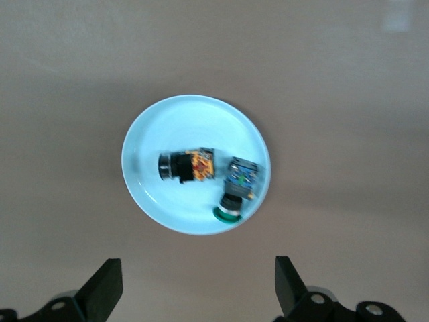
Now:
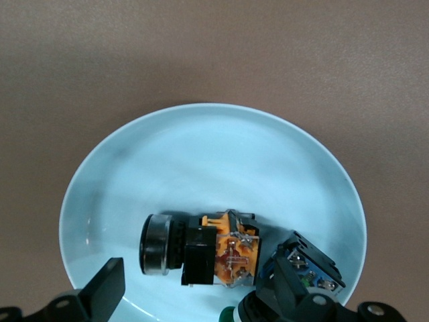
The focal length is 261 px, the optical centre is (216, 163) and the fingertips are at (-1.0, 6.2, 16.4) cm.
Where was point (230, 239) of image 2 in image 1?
[198, 157]
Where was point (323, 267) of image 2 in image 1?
[248, 167]
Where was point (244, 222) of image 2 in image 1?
[207, 150]
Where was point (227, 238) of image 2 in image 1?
[197, 156]
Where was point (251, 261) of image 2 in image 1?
[210, 167]
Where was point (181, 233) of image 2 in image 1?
[176, 158]
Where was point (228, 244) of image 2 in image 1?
[197, 160]
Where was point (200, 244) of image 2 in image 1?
[184, 161]
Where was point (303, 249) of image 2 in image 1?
[237, 163]
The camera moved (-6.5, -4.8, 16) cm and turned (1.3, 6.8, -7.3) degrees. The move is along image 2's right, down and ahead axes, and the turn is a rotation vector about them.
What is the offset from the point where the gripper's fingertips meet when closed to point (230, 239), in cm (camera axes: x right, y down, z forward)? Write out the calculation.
Same point in image 1: (198, 157)
Lens distortion: small
Corrected for the turn = (198, 157) rotated by (-1.3, -6.8, 7.3) degrees = (167, 159)
Disparity in y = 159 − 239 = -80 px
Pixels from centre = 159 − 163 = -4 px
Depth = (focal length × move down − pixels from centre × move ahead) ÷ disparity = (261 × (-4.8) − (-4) × 16) ÷ (-80) = (-1252.8 − (-64)) ÷ (-80) = -1188.8 ÷ (-80) = 14.9 cm
Right of the camera = (x − centre x) × depth ÷ focal length = (230 − 216) × 14.9 ÷ 261 = 0.8 cm
Down from the camera = (y − centre y) × depth ÷ focal length = (239 − 163) × 14.9 ÷ 261 = 4.3 cm
From the fingertips = (right, down, depth) − fingertips = (0.8, 4.3, 14.9) − (-1.0, 6.2, 16.4) = (1.8, -1.9, -1.5) cm
Between the fingers? no
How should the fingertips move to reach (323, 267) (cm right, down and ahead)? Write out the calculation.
Same point in image 1: (248, 167)
Lens distortion: small
Corrected for the turn = (248, 167) rotated by (-1.3, -6.8, 7.3) degrees = (216, 175)
Disparity in x = 216 − 323 = -107 px
Pixels from centre = 216 − 216 = 0 px
Depth = (focal length × move right − pixels from centre × move ahead) ÷ disparity = (261 × (-6.5) − 0 × 16) ÷ (-107) = (-1696.5 − 0) ÷ (-107) = -1696.5 ÷ (-107) = 15.9 cm
Right of the camera = (x − centre x) × depth ÷ focal length = (323 − 216) × 15.9 ÷ 261 = 6.5 cm
Down from the camera = (y − centre y) × depth ÷ focal length = (267 − 163) × 15.9 ÷ 261 = 6.3 cm
From the fingertips = (right, down, depth) − fingertips = (6.5, 6.3, 15.9) − (-1.0, 6.2, 16.4) = (7.5, 0.1, -0.5) cm
Between the fingers? no
